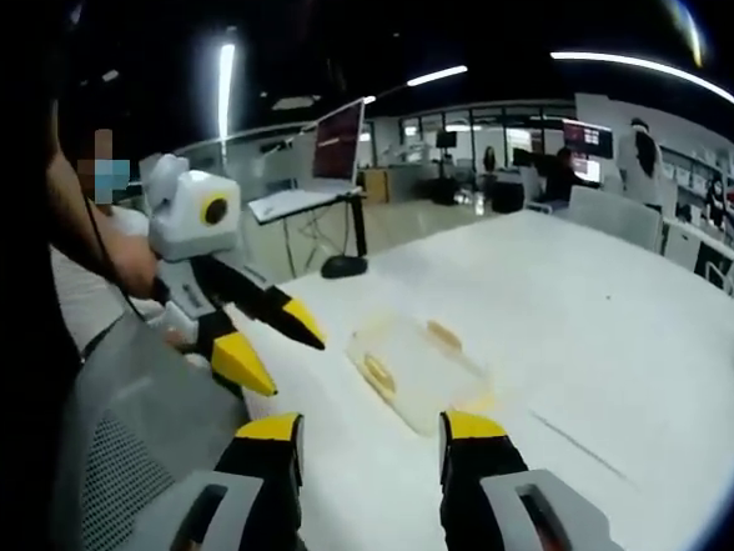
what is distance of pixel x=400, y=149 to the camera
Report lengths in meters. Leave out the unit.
5.136
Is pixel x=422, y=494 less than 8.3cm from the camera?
no
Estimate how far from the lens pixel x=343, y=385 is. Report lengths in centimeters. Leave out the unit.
28.6
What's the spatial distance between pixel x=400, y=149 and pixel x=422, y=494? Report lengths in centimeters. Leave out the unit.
577.7
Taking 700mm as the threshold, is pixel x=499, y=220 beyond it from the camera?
yes
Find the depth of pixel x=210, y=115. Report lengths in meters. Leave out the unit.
3.737
